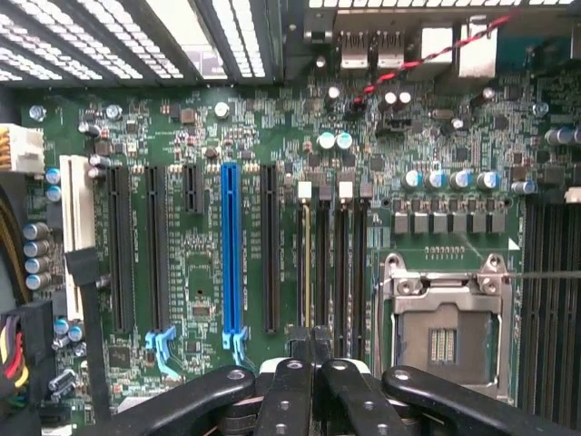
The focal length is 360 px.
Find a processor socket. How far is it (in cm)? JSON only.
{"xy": [444, 331], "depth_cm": 19.7}
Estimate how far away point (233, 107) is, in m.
0.193
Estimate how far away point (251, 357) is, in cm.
20.3
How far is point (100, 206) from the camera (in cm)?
19.7
